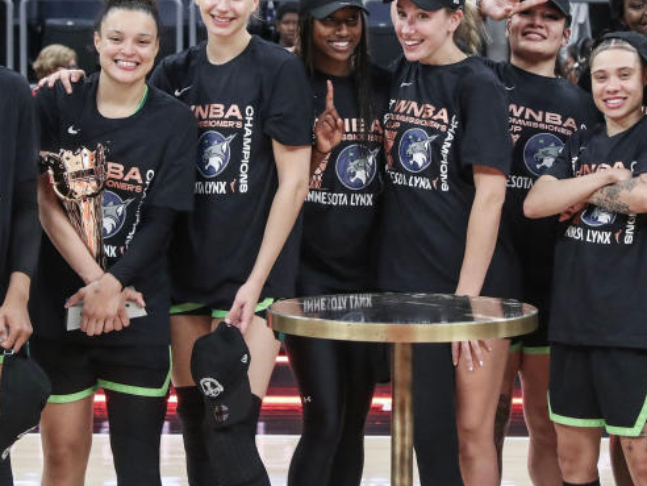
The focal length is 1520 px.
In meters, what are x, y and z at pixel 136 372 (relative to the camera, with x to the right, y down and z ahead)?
(-0.50, 0.35, 4.15)

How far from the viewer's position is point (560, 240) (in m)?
4.29

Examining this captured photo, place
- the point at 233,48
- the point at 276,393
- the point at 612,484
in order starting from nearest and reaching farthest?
the point at 233,48
the point at 612,484
the point at 276,393

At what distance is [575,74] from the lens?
7.21 meters

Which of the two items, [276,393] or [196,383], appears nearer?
[196,383]

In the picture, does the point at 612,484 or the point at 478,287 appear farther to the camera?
the point at 612,484

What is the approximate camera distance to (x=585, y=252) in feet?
13.8

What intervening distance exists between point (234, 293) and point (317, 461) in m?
0.53

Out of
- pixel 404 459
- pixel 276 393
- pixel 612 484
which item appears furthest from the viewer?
pixel 276 393

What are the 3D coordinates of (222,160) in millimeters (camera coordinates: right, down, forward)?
(-279, -231, 4248)

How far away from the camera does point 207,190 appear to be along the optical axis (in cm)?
426

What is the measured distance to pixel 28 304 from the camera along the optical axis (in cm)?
416

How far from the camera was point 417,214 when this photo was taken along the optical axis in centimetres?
433

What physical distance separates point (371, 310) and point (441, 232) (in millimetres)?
734

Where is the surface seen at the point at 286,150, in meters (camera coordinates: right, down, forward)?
(-0.10, -0.25, 4.22)

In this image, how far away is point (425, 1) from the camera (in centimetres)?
427

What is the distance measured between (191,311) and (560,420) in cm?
108

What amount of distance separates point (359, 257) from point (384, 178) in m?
0.24

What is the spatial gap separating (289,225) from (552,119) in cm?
93

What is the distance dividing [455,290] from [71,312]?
1.05 metres

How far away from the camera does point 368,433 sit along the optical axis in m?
6.63

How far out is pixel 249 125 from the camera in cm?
425

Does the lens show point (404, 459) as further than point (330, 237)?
No
